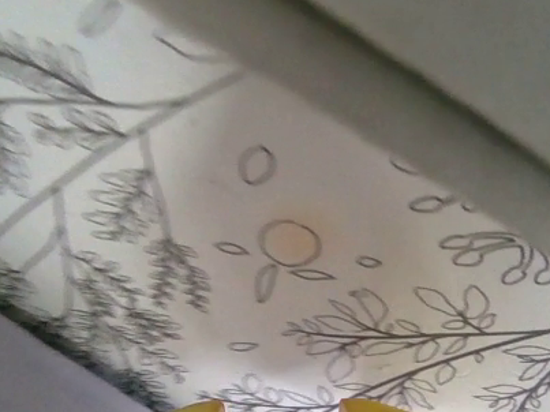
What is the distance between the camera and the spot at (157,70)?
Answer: Its depth is about 6.6 cm.
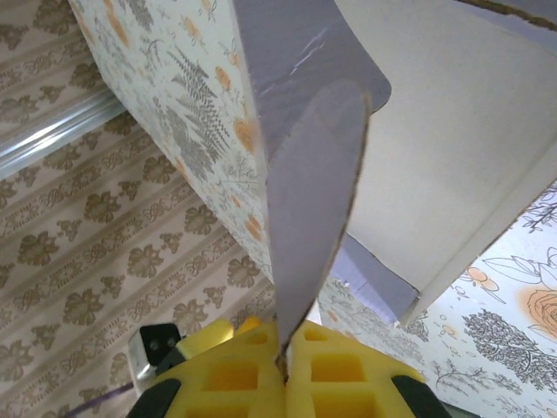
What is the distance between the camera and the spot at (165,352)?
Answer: Its depth is about 30.6 cm.
